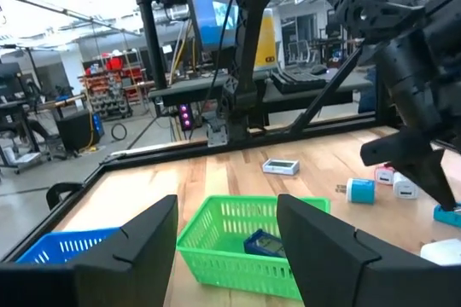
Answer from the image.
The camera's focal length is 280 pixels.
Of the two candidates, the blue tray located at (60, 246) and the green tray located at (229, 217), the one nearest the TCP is the green tray.
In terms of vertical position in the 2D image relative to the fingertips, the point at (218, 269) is further down.
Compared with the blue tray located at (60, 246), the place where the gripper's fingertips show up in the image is higher.
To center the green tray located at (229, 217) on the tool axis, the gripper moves 0.023 metres to the right and 0.148 metres down.
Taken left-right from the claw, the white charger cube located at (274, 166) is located 0.125 metres to the right.
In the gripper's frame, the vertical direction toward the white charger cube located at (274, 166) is down.
